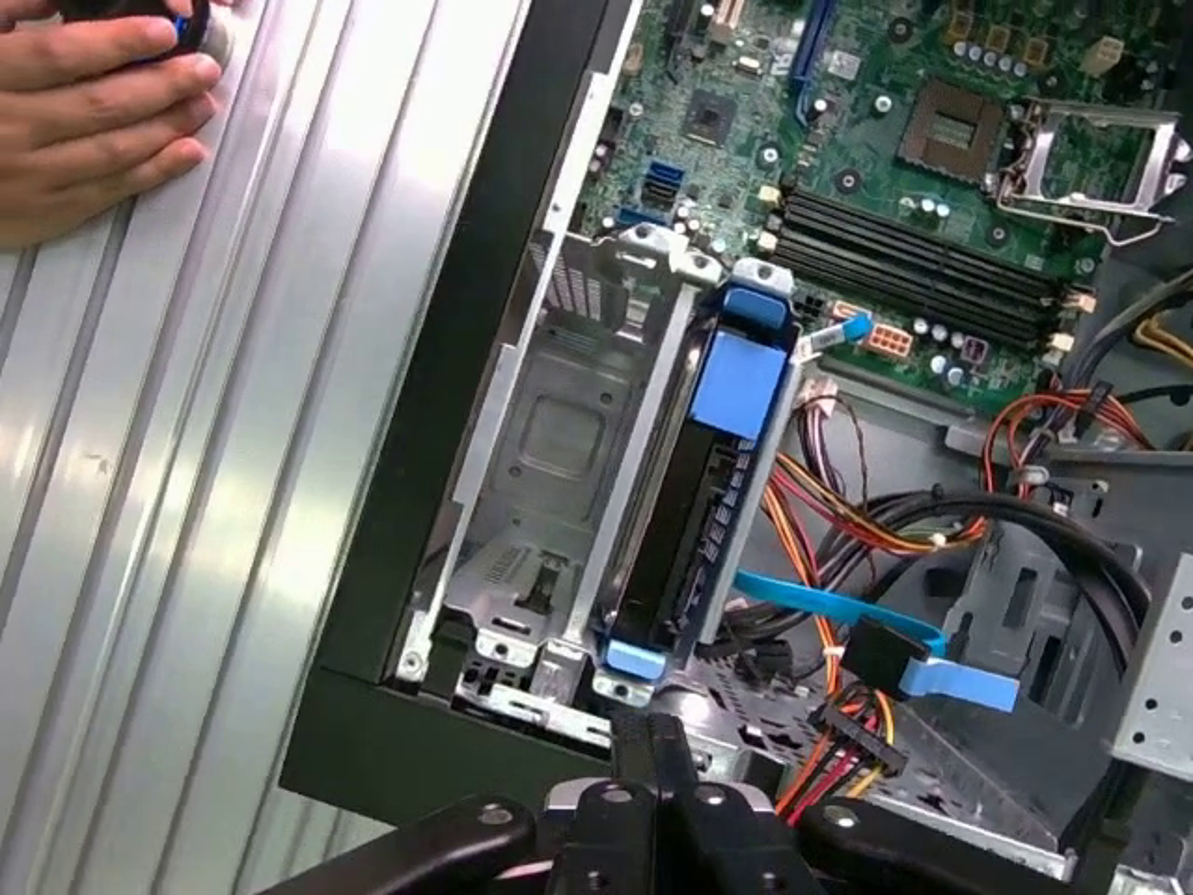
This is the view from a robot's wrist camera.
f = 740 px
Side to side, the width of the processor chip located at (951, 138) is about 0.04 meters.
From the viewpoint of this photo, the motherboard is 0.34 meters away.
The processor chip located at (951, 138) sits 0.34 meters from the camera.
